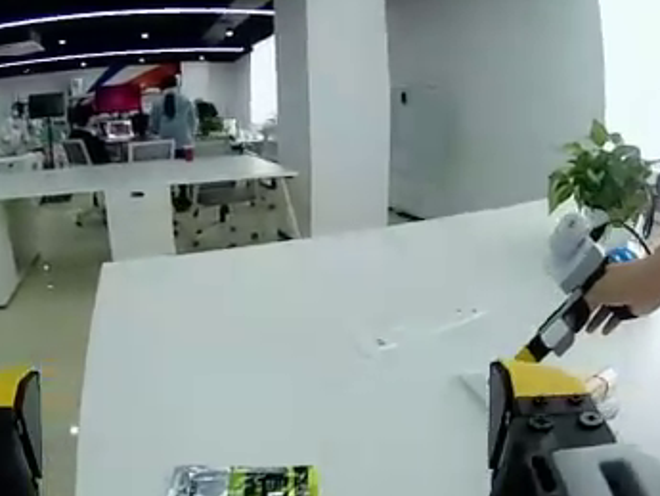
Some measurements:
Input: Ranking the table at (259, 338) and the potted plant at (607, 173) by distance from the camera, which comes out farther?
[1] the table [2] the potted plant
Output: [2] the potted plant
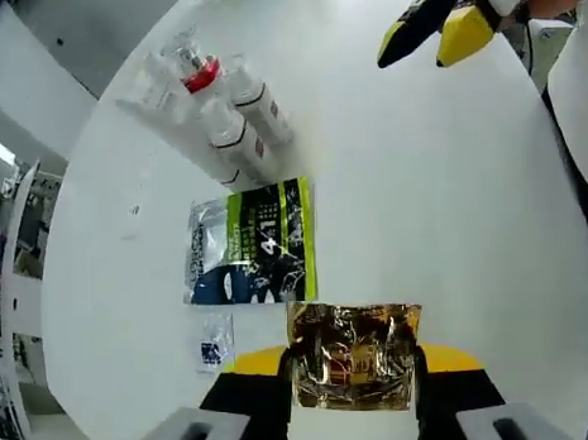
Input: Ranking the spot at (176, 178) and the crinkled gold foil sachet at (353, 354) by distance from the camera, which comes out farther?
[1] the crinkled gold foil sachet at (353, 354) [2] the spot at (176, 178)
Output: [2] the spot at (176, 178)
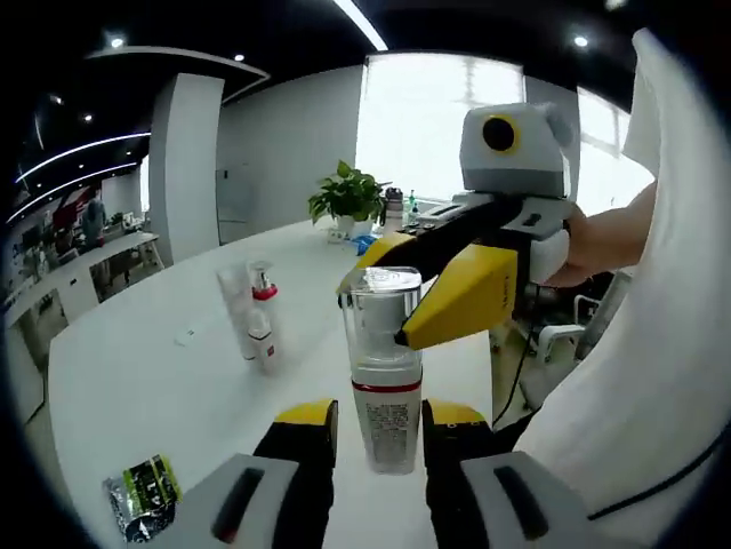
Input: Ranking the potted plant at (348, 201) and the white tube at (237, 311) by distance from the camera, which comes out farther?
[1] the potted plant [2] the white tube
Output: [1] the potted plant
